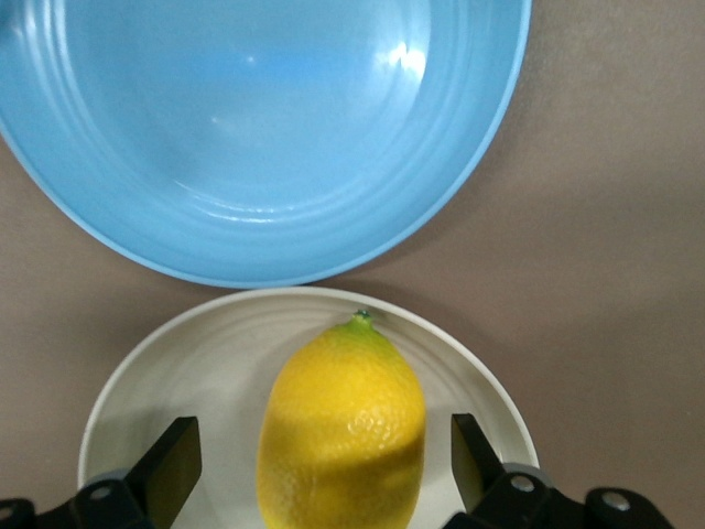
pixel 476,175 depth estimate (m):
0.175
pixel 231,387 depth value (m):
0.190
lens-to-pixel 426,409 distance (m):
0.186
